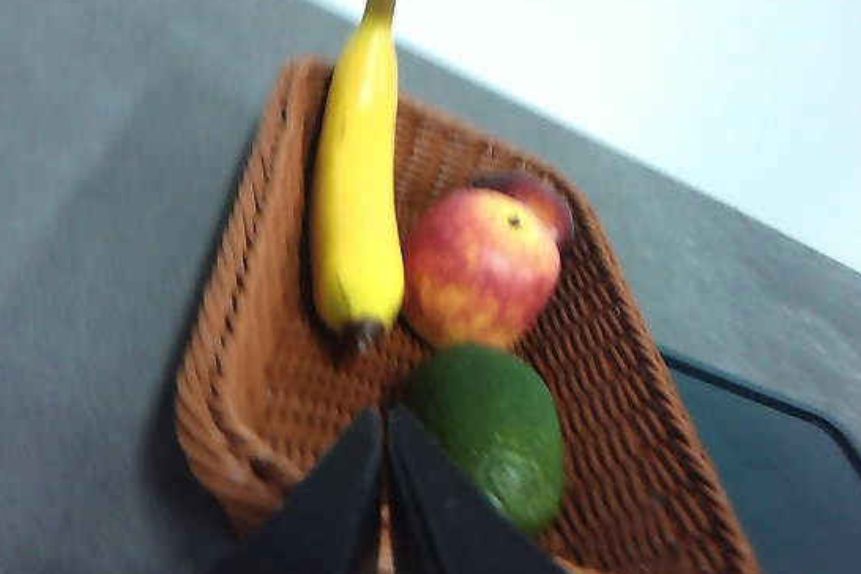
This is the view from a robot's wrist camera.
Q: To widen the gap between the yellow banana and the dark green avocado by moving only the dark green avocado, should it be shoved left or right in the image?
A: Right
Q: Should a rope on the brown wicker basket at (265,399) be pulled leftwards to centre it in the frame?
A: No
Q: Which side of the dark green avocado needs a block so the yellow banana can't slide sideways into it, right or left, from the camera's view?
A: Left
